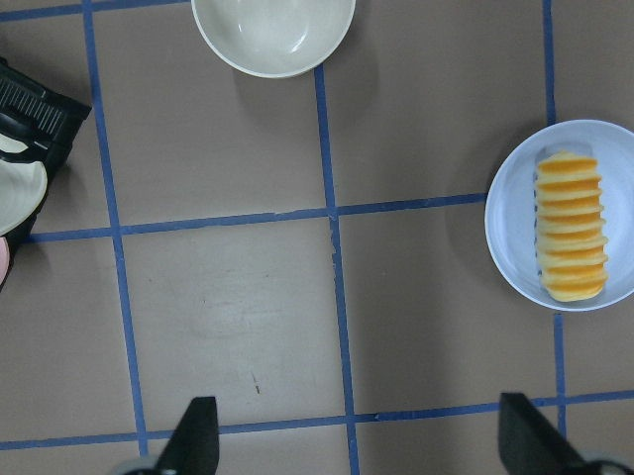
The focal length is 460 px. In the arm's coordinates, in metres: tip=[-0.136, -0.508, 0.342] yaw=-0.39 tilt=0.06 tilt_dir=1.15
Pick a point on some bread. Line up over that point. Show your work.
Bread: at (571, 239)
Where the gripper would land: (333, 273)
Error right in the picture ≈ 0.238 m
Error up in the picture ≈ 0.033 m
Picture right, in the arm's axes = (cos(yaw), sin(yaw)) = (cos(-0.39), sin(-0.39)) = (0.925, -0.380)
Picture up, in the arm's axes = (-sin(yaw), cos(yaw)) = (0.380, 0.925)
Move = error right × picture right + error up × picture up = 0.238 × (0.925, -0.380) + 0.033 × (0.380, 0.925) = (0.233, -0.060) m
Target = tip + move = (-0.136, -0.508) + (0.233, -0.060) = (0.097, -0.568) m
Length of the move = √(0.233² + (-0.060)²) = 0.241 m
Lined up before moving (within 0.02 m)? 0.241 ≥ 0.02, so no
